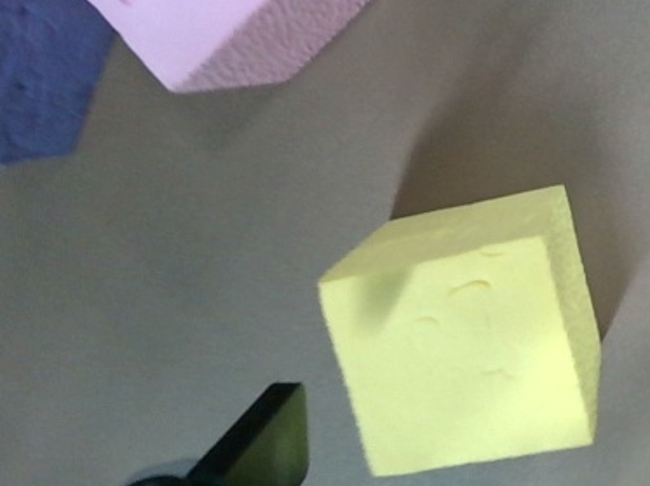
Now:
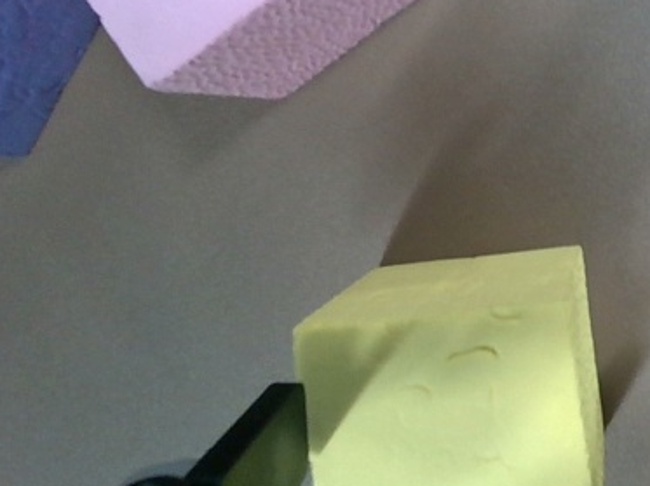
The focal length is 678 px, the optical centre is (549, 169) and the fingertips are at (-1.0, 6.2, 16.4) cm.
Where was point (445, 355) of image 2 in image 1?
[447, 291]
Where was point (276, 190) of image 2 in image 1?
[292, 163]
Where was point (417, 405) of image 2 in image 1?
[428, 333]
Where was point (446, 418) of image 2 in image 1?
[454, 342]
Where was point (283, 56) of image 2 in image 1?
[281, 47]
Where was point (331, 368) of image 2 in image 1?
[354, 310]
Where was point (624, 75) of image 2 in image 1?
[589, 30]
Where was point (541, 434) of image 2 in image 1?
[534, 348]
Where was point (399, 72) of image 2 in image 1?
[387, 46]
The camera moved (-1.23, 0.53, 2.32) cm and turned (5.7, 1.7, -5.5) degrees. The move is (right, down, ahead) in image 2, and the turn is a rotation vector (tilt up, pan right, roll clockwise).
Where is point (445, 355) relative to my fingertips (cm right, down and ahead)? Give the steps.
Same point in image 1: (447, 291)
Lens distortion: small
Corrected for the turn = (447, 291) rotated by (-5.7, -1.7, 5.5) degrees = (409, 351)
Shift in x = 409 - 445 = -36 px
Pixels from centre = 409 - 549 = -140 px
Depth = (focal length · move right - pixels from centre · move ahead) / shift = (678 · (-1.23) - (-140) · 2.32) / (-36) = (-833.94 - (-324.8)) / (-36) = -509.14 / (-36) = 14.1 cm
Right of the camera = (x - centre x) · depth / focal length = (445 - 549) · 14.1 / 678 = -2.2 cm
Down from the camera = (y - centre y) · depth / focal length = (355 - 169) · 14.1 / 678 = 3.9 cm
From the fingertips = (right, down, depth) - fingertips = (-2.2, 3.9, 14.1) - (-1.0, 6.2, 16.4) = (-1.2, -2.3, -2.3) cm
Is that point where the fingertips would close? no
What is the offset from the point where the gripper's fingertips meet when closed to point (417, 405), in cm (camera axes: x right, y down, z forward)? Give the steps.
Same point in image 1: (428, 333)
Lens distortion: small
Corrected for the turn = (428, 333) rotated by (-5.7, -1.7, 5.5) degrees = (384, 394)
Shift in x = 384 - 417 = -33 px
Pixels from centre = 384 - 549 = -165 px
Depth = (focal length · move right - pixels from centre · move ahead) / shift = (678 · (-1.23) - (-165) · 2.32) / (-33) = (-833.94 - (-382.8)) / (-33) = -451.14 / (-33) = 13.7 cm
Right of the camera = (x - centre x) · depth / focal length = (417 - 549) · 13.7 / 678 = -2.7 cm
Down from the camera = (y - centre y) · depth / focal length = (405 - 169) · 13.7 / 678 = 4.8 cm
From the fingertips = (right, down, depth) - fingertips = (-2.7, 4.8, 13.7) - (-1.0, 6.2, 16.4) = (-1.7, -1.4, -2.7) cm
Is that point where the fingertips would close? maybe
